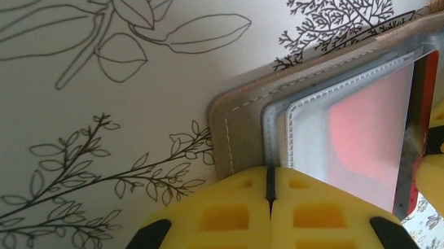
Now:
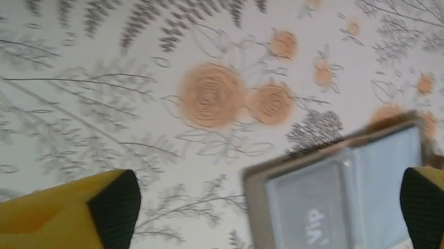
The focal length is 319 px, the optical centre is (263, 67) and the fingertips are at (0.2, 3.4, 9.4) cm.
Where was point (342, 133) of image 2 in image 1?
[395, 0]
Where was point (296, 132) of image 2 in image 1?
out of view
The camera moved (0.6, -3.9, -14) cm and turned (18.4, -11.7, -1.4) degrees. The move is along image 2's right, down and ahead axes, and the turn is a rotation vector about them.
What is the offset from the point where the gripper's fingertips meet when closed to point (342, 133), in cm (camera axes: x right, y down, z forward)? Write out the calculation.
Match in image 1: (395, 0)
Lens distortion: small
Without the rotation = (395, 0) rotated by (-18.4, 11.7, 1.4) degrees = (478, 107)
Disparity in x = 478 − 342 = 136 px
Pixels from centre = 478 − 263 = 215 px
Depth = (focal length × move right − pixels from centre × move ahead) ÷ disparity = (319 × 0.6 − 215 × (-14)) ÷ 136 = (191.4 − (-3010)) ÷ 136 = 3201.4 ÷ 136 = 23.5 cm
Right of the camera = (x − centre x) × depth ÷ focal length = (342 − 263) × 23.5 ÷ 319 = 5.8 cm
Down from the camera = (y − centre y) × depth ÷ focal length = (133 − 67) × 23.5 ÷ 319 = 4.9 cm
From the fingertips = (right, down, depth) − fingertips = (5.8, 4.9, 23.5) − (0.2, 3.4, 9.4) = (5.6, 1.5, 14.1) cm
Would the fingertips close on that exact spot? no
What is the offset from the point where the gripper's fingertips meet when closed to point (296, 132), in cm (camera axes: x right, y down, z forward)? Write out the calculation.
Match in image 1: out of view, so can't triangulate
Depth ≈ 22.0 cm
Right of the camera = (x − centre x) × depth ÷ focal length = (296 − 263) × 22.0 ÷ 319 = 2.3 cm
Down from the camera = (y − centre y) × depth ÷ focal length = (132 − 67) × 22.0 ÷ 319 = 4.5 cm
From the fingertips = (right, down, depth) − fingertips = (2.3, 4.5, 22.0) − (0.2, 3.4, 9.4) = (2.1, 1.1, 12.6) cm
Would the fingertips close on that exact spot? no
